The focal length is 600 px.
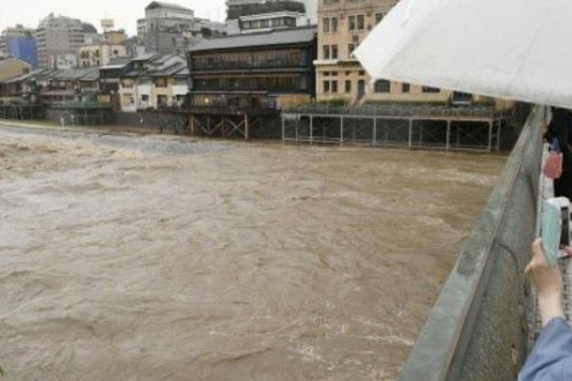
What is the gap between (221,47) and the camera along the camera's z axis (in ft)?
160

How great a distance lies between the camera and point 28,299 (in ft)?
46.0

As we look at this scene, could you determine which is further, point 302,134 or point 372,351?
point 302,134

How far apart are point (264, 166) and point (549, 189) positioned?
74.1 ft

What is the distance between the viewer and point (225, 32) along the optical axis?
230ft

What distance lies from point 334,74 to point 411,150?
32.6ft

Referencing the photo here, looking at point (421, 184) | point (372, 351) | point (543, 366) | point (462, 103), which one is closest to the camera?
point (543, 366)

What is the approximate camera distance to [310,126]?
4183cm

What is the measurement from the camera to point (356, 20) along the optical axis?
43102 millimetres

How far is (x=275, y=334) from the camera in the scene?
11769 millimetres

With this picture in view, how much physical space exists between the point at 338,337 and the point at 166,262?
6556 millimetres

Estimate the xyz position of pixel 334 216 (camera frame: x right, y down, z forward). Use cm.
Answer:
(168, 91, 2088)

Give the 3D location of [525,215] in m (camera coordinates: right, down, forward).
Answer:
(2.27, 0.24, 5.74)

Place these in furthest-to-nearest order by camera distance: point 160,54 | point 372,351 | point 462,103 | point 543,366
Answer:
point 160,54
point 462,103
point 372,351
point 543,366

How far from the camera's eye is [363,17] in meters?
42.8

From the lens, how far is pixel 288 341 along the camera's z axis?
1145 cm

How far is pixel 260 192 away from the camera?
26.1 metres

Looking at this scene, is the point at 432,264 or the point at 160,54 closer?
the point at 432,264

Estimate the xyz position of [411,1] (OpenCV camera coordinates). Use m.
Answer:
(0.58, -0.87, 2.80)

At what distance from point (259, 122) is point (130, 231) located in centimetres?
2643

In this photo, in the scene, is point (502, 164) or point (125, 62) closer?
point (502, 164)

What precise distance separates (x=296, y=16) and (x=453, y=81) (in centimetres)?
5605

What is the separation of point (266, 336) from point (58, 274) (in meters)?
6.91
